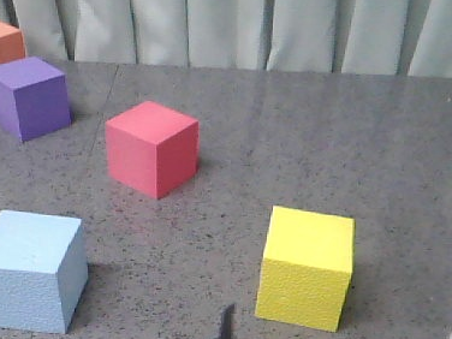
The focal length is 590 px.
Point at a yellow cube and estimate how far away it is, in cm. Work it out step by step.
Position in the image: (310, 245)
Endpoints: (297, 324), (316, 212)
Size in pixels = sqrt((316 - 297)^2 + (324 - 212)^2) = 114 px
Real size ≈ 8.3 cm
Distance from the camera = focal length * real size / size in pixels = 590 * 8.3 / 114 = 43.0 cm
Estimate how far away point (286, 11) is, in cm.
73.0
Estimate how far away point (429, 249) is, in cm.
50.7
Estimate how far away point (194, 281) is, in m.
0.463
